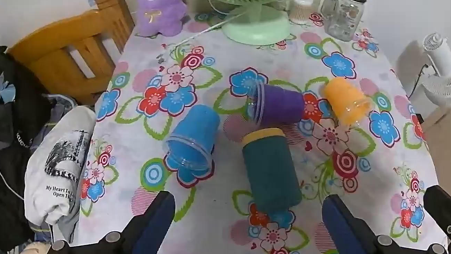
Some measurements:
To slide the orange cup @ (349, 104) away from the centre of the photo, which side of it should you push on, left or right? Left
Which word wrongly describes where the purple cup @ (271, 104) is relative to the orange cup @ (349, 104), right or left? Right
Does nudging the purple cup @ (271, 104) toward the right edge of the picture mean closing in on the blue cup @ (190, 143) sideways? No
